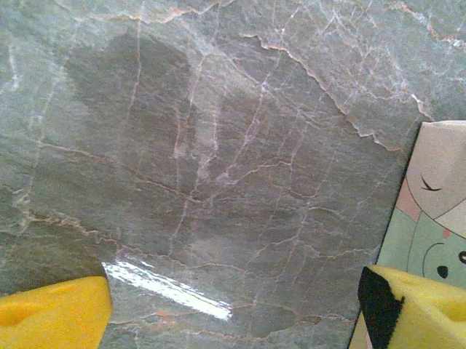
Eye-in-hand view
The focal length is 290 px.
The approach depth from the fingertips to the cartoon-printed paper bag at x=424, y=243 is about 1.3 cm.
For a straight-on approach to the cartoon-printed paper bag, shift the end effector 6.8 cm to the right and 0.6 cm up.
